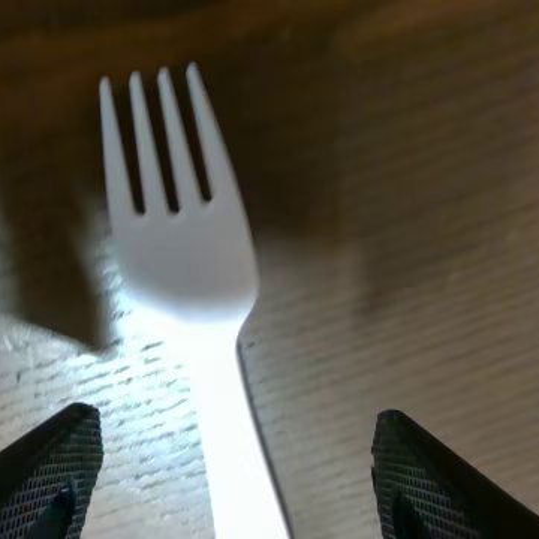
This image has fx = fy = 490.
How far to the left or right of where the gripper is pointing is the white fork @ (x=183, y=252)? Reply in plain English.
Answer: 1.0 centimetres left or so.
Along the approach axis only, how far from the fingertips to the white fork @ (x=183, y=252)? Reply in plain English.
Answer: Still 2.2 centimetres.
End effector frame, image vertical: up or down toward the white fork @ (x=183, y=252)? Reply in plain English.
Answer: Up, toward the white fork @ (x=183, y=252).
